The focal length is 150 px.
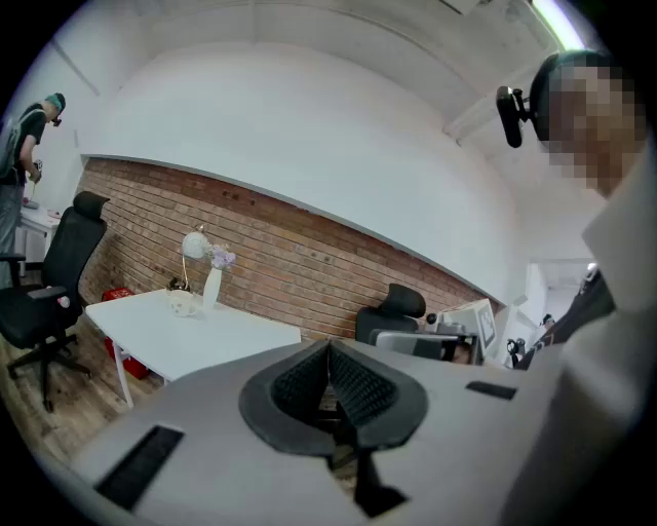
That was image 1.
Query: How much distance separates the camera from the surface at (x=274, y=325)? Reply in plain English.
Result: The depth of the surface at (x=274, y=325) is 81.9 cm.
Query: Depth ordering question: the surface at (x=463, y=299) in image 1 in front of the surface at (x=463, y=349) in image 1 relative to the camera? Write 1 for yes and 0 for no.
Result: 0
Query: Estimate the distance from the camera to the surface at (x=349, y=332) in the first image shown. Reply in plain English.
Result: Measured from the camera, the surface at (x=349, y=332) in the first image shown is 97.6 cm away.
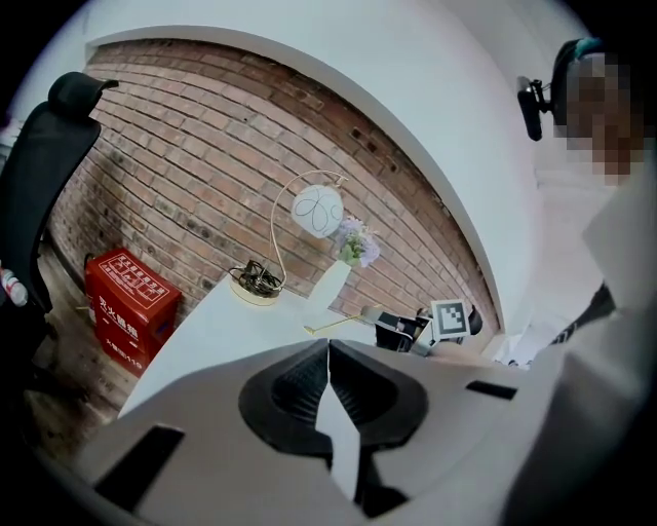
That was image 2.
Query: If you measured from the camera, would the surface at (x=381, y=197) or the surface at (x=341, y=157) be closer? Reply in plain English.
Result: Comparing how far the surface at (x=381, y=197) and the surface at (x=341, y=157) are from the camera, the nearer is the surface at (x=341, y=157).
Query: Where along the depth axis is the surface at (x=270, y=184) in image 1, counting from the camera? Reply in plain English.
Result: The z-distance from the camera to the surface at (x=270, y=184) in image 1 is 72.6 cm.
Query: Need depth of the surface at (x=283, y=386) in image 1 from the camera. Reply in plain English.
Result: The distance between the lens and the surface at (x=283, y=386) in image 1 is 6.2 cm.
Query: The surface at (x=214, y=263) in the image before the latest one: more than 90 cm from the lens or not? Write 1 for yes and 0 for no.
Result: 0
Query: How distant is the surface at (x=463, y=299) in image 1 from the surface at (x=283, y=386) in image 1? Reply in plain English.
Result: The Euclidean distance from the surface at (x=283, y=386) in image 1 to the surface at (x=463, y=299) in image 1 measures 183.5 cm.
